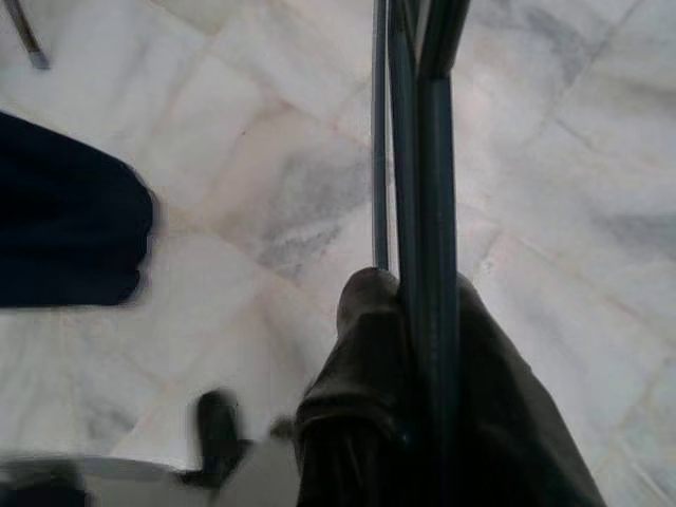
Measure how far pixel x=434, y=88 and pixel x=142, y=304 are from each other. Use mm.
Answer:
696 millimeters
What is the true 3D distance from pixel x=206, y=322 to pixel x=212, y=186 (mm)?
Answer:
It's about 218 millimeters.
At what distance from the camera does pixel x=142, y=304 appear (mm)?
Answer:
It's 667 millimeters away.
Guess how far pixel x=108, y=424 is from the lens. Use mm.
Answer:
About 639 millimeters.
Guess how far pixel x=212, y=186 is from the lens. Use mm.
Answer:
Roughly 692 millimeters.
Distance of pixel x=38, y=378 from the lens (mm)?
Answer:
I'd say 662 millimeters.
What depth would a depth sensor at the camera report for pixel x=493, y=146 (mm)?
Answer:
About 661 millimeters.
